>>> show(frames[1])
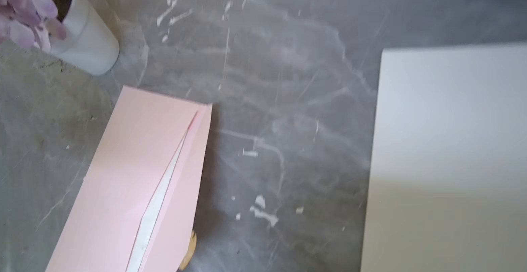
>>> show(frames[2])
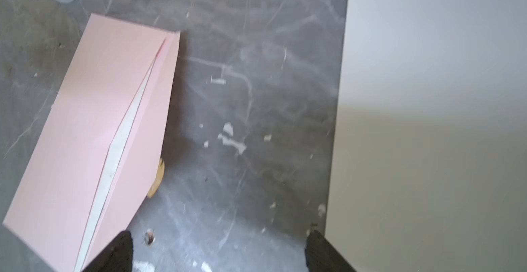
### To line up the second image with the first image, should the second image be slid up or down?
down

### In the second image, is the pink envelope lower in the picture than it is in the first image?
no

